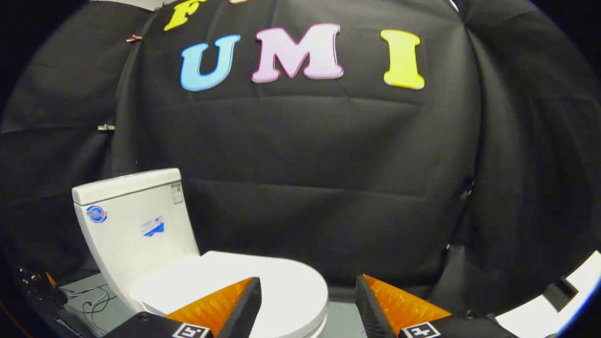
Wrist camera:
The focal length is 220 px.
Prompt: Tell me the distance from the camera to the point at (293, 127). [cm]
Response: around 76.4 centimetres

Prompt: Which is at less depth: the point at (409, 127) or the point at (239, 43)?
Response: the point at (409, 127)

Prompt: Of the point at (248, 142) and the point at (367, 89), which sits deeper in the scene?
Response: the point at (248, 142)

